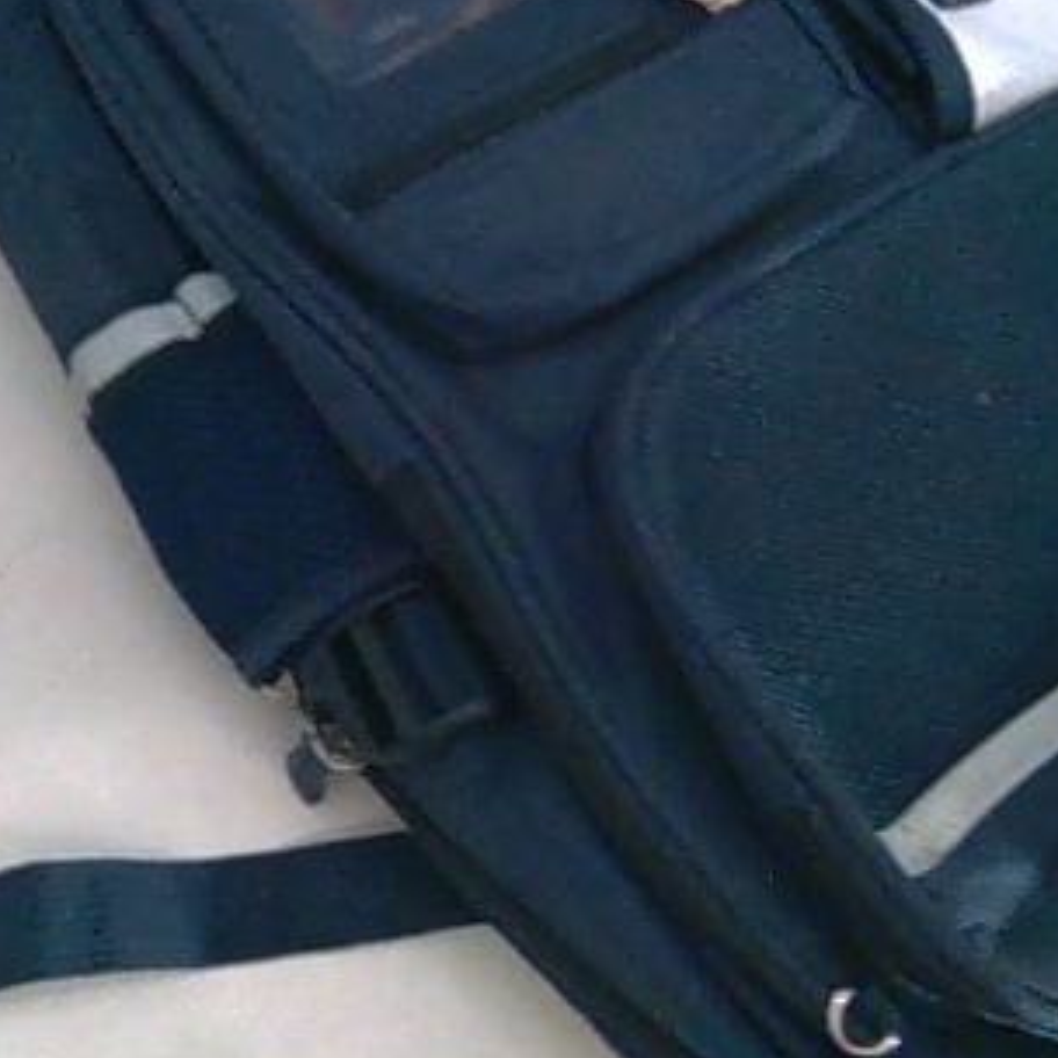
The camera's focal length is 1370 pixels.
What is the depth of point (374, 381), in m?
0.274
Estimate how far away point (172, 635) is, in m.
0.343
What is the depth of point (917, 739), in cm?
24.7
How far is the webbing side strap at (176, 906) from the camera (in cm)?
30.2
